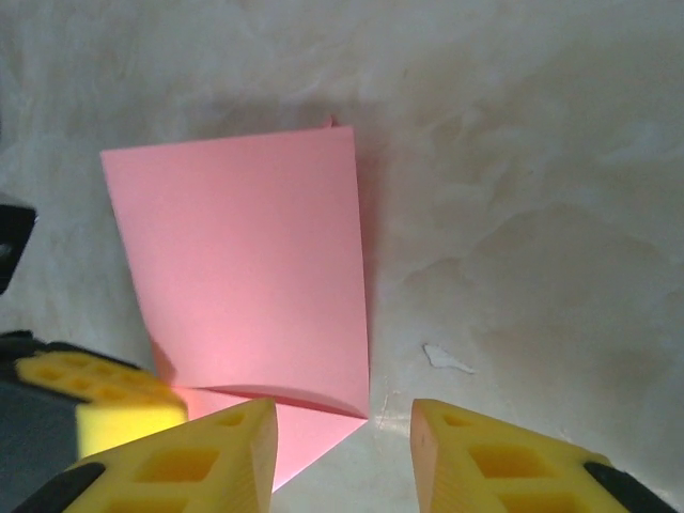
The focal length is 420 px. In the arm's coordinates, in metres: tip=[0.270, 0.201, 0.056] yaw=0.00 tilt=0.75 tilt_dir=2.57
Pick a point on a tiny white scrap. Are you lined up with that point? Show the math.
Tiny white scrap: pixel (448, 358)
Going straight down, the gripper lands at: (436, 366)
Gap right in the image ≈ 0.004 m
Gap up in the image ≈ 0.004 m
Image right, in the arm's axes = (cos(yaw), sin(yaw)) = (cos(0.00), sin(0.00)) = (1.000, 0.000)
Image up, in the arm's axes = (-sin(yaw), cos(yaw)) = (0.000, 1.000)
Move = gap right × image right + gap up × image up = 0.004 × (1.000, 0.000) + 0.004 × (0.000, 1.000) = (0.004, 0.004) m
New position = tip + move = (0.270, 0.201) + (0.004, 0.004) = (0.274, 0.205) m
Distance to move = √(0.004² + 0.004²) = 0.006 m
Lined up (within 0.02 m)? 0.006 < 0.02, so yes
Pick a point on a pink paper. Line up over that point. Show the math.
Pink paper: pixel (247, 258)
Going straight down, the gripper lands at: (436, 366)
Gap right in the image ≈ -0.066 m
Gap up in the image ≈ 0.033 m
Image right, in the arm's axes = (cos(yaw), sin(yaw)) = (cos(0.00), sin(0.00)) = (1.000, 0.000)
Image up, in the arm's axes = (-sin(yaw), cos(yaw)) = (0.000, 1.000)
Move = gap right × image right + gap up × image up = -0.066 × (1.000, 0.000) + 0.033 × (0.000, 1.000) = (-0.066, 0.033) m
New position = tip + move = (0.270, 0.201) + (-0.066, 0.033) = (0.204, 0.234) m
Distance to move = √((-0.066)² + 0.033²) = 0.074 m
Lined up before moving (within 0.02 m)? 0.074 ≥ 0.02, so no
